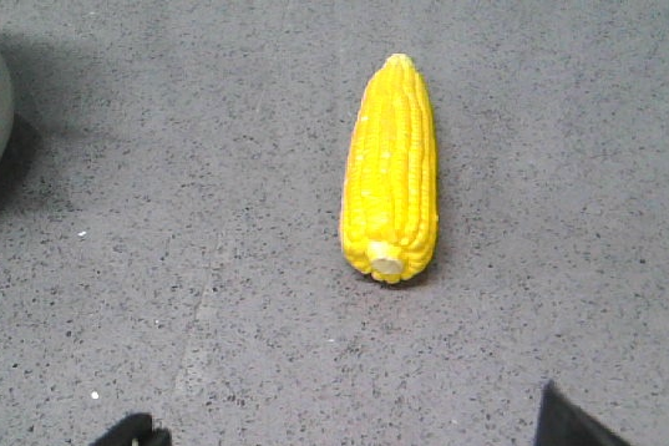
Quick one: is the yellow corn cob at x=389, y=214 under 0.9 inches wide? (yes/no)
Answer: no
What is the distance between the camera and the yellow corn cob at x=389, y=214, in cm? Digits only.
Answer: 30.3
